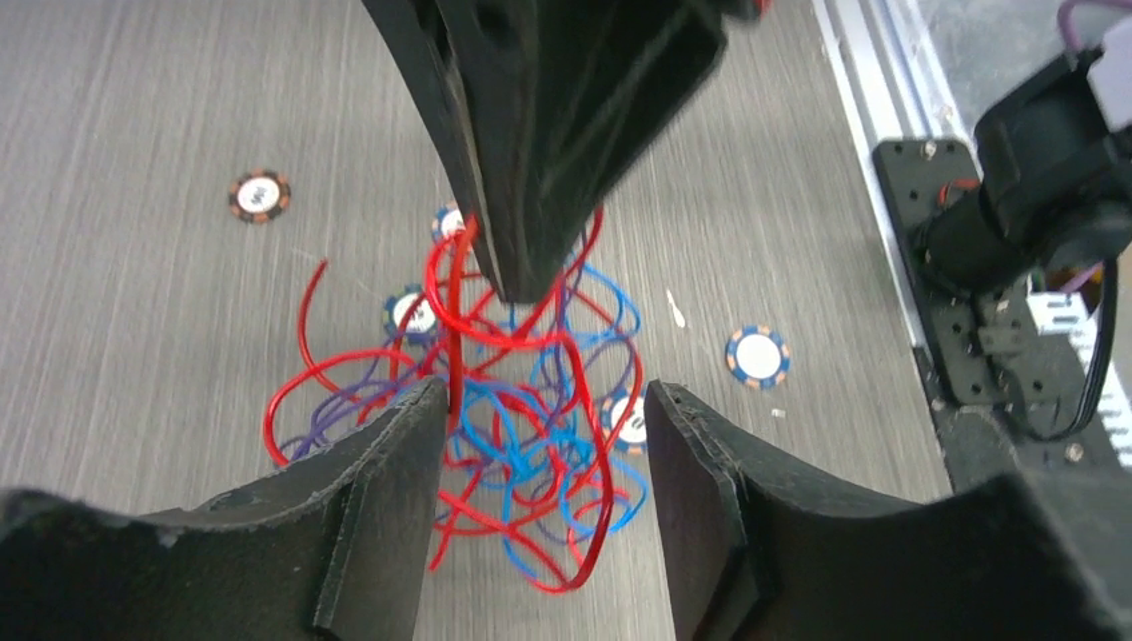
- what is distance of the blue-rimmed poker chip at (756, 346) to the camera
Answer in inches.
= 14.4
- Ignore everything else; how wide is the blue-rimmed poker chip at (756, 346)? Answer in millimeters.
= 40
